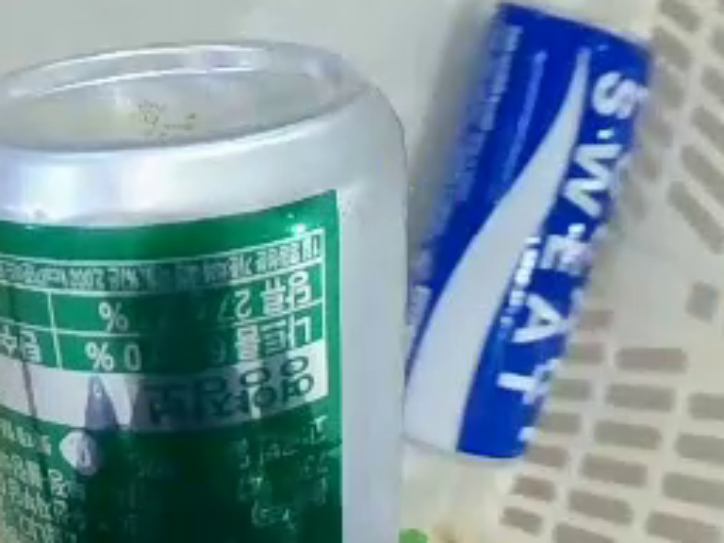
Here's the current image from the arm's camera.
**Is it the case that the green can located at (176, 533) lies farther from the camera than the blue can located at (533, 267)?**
no

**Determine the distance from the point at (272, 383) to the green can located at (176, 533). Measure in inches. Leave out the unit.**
0.7

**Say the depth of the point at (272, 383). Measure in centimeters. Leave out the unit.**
9.2

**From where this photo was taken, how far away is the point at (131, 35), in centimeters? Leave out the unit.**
28.5

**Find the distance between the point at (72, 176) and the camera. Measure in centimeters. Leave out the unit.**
8.4

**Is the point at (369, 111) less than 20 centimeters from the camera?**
yes

